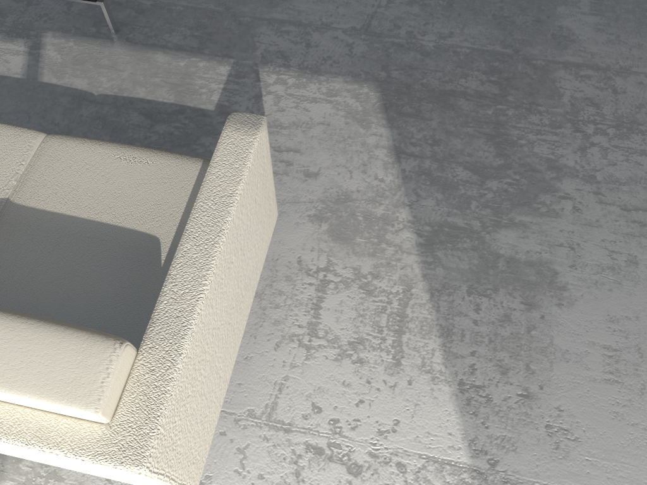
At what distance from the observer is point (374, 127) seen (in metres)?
2.05

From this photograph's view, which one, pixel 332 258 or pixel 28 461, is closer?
pixel 28 461

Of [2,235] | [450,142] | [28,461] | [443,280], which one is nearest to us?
[2,235]

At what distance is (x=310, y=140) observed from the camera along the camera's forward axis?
6.62 feet

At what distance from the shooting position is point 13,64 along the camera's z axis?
220cm

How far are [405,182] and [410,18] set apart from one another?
84 centimetres

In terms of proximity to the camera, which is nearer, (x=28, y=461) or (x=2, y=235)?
(x=2, y=235)

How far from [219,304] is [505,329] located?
35.8 inches

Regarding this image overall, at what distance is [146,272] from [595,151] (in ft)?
5.23

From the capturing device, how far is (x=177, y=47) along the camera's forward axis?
2.24 meters

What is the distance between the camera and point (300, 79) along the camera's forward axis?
2164mm

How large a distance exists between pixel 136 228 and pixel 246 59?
3.56 feet

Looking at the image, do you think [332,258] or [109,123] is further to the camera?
[109,123]

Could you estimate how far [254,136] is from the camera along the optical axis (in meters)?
1.27

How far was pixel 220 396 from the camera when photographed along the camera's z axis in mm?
1365

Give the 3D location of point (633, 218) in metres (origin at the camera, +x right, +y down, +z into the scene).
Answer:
(1.03, -0.08, 1.86)

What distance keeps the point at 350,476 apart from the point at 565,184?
121cm

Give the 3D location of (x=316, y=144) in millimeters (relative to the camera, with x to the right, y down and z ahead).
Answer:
(-26, -350, 2007)

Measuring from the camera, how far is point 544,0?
2392 mm

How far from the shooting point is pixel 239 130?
128cm

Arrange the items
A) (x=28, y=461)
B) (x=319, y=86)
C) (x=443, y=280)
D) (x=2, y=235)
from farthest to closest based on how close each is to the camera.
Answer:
(x=319, y=86) → (x=443, y=280) → (x=28, y=461) → (x=2, y=235)

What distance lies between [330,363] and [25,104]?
4.94ft

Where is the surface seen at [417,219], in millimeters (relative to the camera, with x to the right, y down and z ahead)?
(313, -76, 1856)
